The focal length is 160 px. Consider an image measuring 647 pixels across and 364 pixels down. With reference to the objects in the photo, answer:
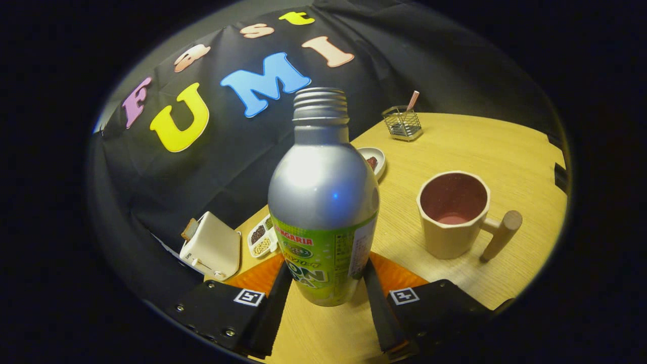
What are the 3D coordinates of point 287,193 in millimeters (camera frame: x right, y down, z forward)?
(-19, 5, 75)

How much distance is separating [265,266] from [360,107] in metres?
0.803

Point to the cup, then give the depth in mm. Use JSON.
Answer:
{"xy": [455, 215], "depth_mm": 171}

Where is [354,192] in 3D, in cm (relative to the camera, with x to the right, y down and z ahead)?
(1.2, 0.5, 7.5)

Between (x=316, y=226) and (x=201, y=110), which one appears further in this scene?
(x=201, y=110)

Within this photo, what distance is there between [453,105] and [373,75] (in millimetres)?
456

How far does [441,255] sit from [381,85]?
3.021 ft

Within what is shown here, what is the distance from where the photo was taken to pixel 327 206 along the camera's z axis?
0.235ft

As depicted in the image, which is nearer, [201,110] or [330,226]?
[330,226]

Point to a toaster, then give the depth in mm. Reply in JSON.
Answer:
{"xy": [211, 246], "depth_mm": 290}

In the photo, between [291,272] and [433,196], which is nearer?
[291,272]

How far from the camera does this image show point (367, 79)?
658 mm

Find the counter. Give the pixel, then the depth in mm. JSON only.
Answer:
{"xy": [455, 141], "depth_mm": 332}

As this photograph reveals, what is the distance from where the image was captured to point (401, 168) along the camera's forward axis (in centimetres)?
37.0

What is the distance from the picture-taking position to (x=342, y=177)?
0.075 m

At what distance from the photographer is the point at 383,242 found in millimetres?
233

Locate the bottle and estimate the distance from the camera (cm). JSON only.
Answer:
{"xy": [323, 202], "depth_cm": 7.1}

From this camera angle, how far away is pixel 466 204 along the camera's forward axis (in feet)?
0.478

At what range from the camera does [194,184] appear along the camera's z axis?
514mm

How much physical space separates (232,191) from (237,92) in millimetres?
484

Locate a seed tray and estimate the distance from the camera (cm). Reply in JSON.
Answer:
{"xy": [263, 236], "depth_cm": 39.4}

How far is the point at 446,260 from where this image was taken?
0.484 ft
